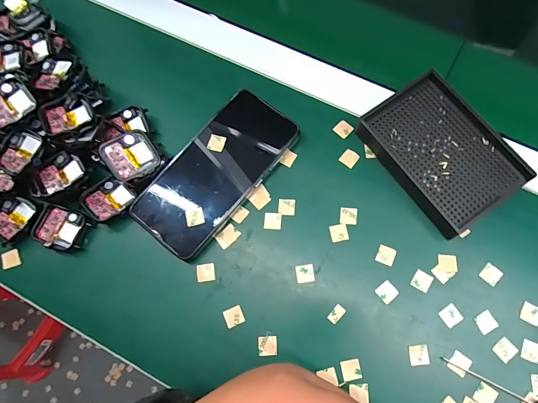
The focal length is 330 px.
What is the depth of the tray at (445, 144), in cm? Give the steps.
Opposite edges: (394, 93), (492, 208)
Physical size across the line of sight ≈ 14.0 cm
Size in the image = √((492 - 394)² + (208 - 93)²) = 151 px
Depth = focal length · physical size / size in the image = 330 · 14.0 / 151 = 30.6 cm
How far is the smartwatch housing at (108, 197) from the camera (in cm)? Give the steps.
Opposite edges: (88, 213), (126, 185)
Physical size across the line of sight ≈ 4.5 cm
Size in the image = √((126 - 88)² + (213 - 185)²) = 47 px
Depth = focal length · physical size / size in the image = 330 · 4.5 / 47 = 31.6 cm
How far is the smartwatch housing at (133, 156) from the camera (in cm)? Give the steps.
Opposite edges: (107, 167), (154, 145)
Physical size across the line of sight ≈ 4.7 cm
Size in the image = √((154 - 107)² + (167 - 145)²) = 52 px
Depth = focal length · physical size / size in the image = 330 · 4.7 / 52 = 29.8 cm
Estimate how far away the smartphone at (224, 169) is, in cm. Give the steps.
Opposite edges: (274, 108), (155, 239)
Physical size across the line of sight ≈ 16.5 cm
Size in the image = √((274 - 155)² + (239 - 108)²) = 177 px
Depth = focal length · physical size / size in the image = 330 · 16.5 / 177 = 30.8 cm
